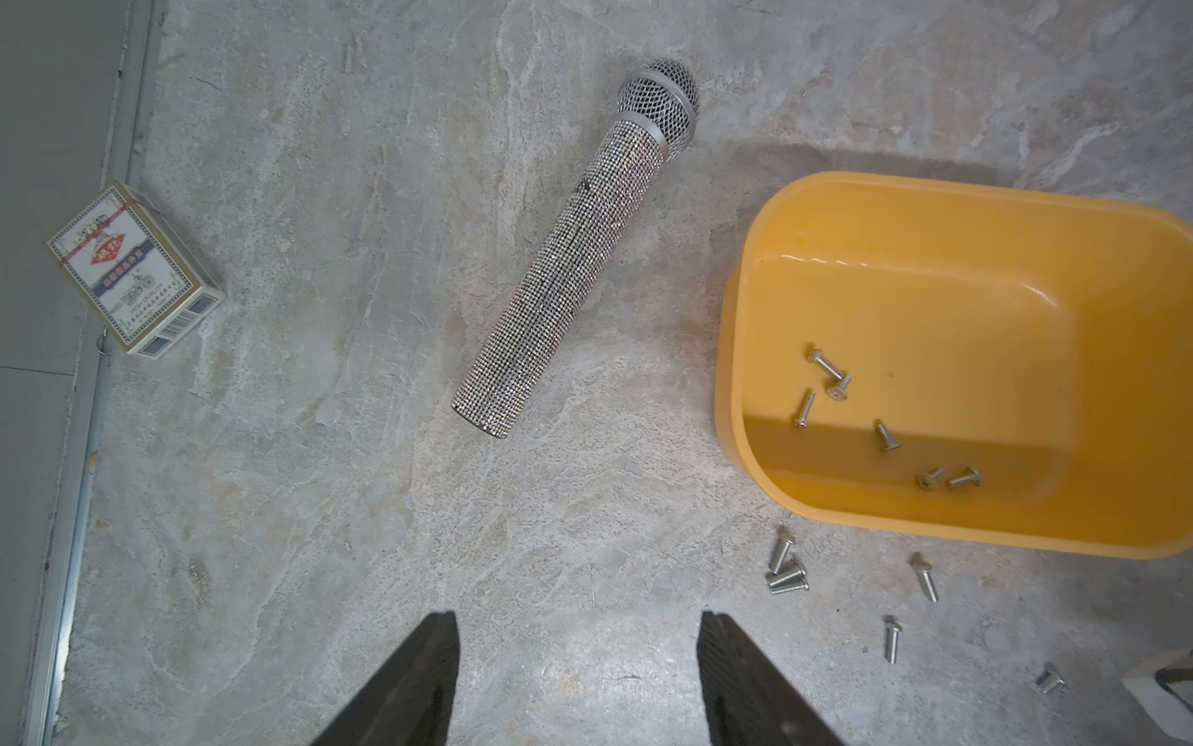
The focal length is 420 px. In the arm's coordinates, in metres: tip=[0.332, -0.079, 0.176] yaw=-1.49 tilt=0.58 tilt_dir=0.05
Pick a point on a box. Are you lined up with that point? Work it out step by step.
Box: at (138, 275)
Going straight down, the gripper lands at: (576, 507)
Gap right in the image ~ -0.264 m
Gap up in the image ~ 0.134 m
Image right, in the arm's axes = (cos(yaw), sin(yaw)) = (cos(-1.49), sin(-1.49)) = (0.081, -0.997)
Image up, in the arm's axes = (-sin(yaw), cos(yaw)) = (0.997, 0.081)
Move = gap right * image right + gap up * image up = -0.264 * (0.081, -0.997) + 0.134 * (0.997, 0.081) = (0.112, 0.274) m
Target = tip + move = (0.332, -0.079) + (0.112, 0.274) = (0.444, 0.195) m
Length of the move = sqrt(0.112**2 + 0.274**2) = 0.296 m
Lined up (within 0.02 m)? 0.296 >= 0.02, so no
